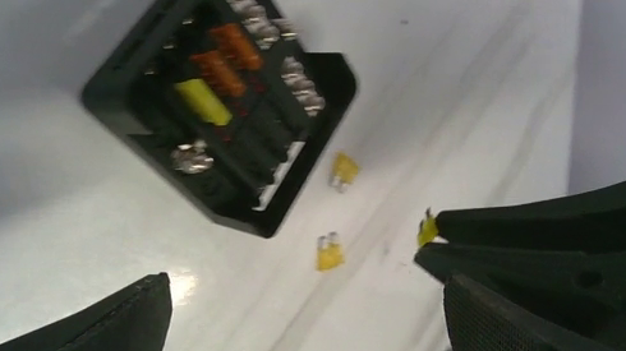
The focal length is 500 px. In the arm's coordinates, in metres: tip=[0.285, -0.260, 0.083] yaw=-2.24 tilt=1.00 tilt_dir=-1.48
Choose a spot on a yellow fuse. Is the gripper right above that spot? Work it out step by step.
Yellow fuse: at (194, 89)
Going straight down, the gripper lands at: (147, 231)
Offset right in the image ~ 0.004 m
Offset up in the image ~ 0.055 m
Image right, in the arm's axes = (cos(yaw), sin(yaw)) = (cos(-2.24), sin(-2.24)) = (-0.620, -0.784)
Image up, in the arm's axes = (-sin(yaw), cos(yaw)) = (0.784, -0.620)
Move = offset right * image right + offset up * image up = 0.004 * (-0.620, -0.784) + 0.055 * (0.784, -0.620) = (0.041, -0.037) m
Goal = tip + move = (0.285, -0.260) + (0.041, -0.037) = (0.326, -0.297) m
Length of the move = sqrt(0.041**2 + (-0.037)**2) = 0.055 m
Lined up (within 0.02 m)? 0.055 >= 0.02, so no
